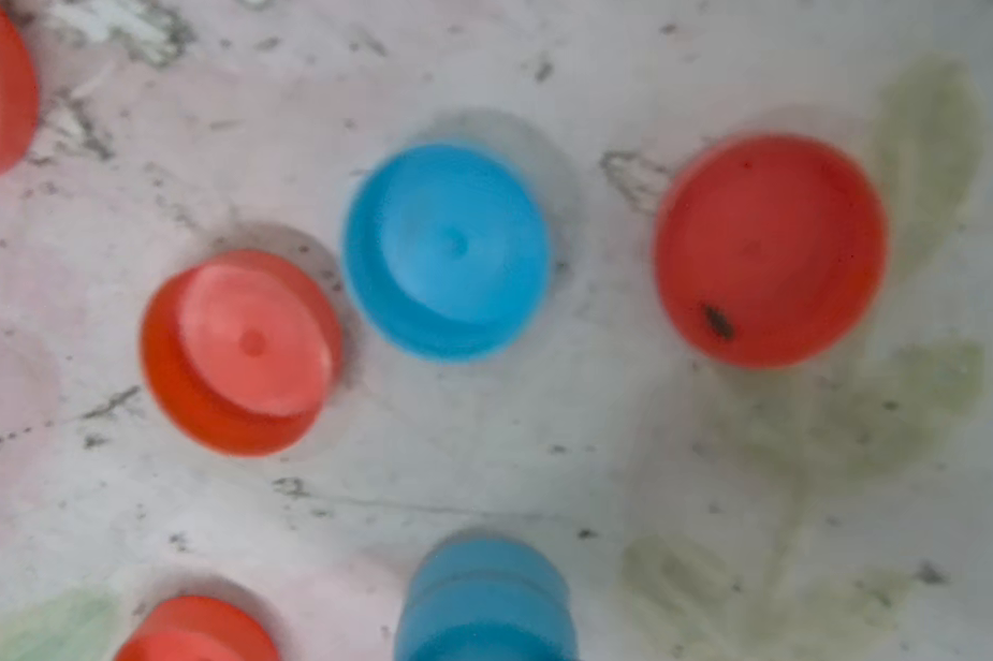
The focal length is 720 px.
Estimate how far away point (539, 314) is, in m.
0.098
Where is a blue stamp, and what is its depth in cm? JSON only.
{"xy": [487, 619], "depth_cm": 9.3}
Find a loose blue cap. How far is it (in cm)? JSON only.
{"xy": [447, 248], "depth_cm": 9.5}
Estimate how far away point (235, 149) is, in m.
0.096
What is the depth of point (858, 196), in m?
0.085
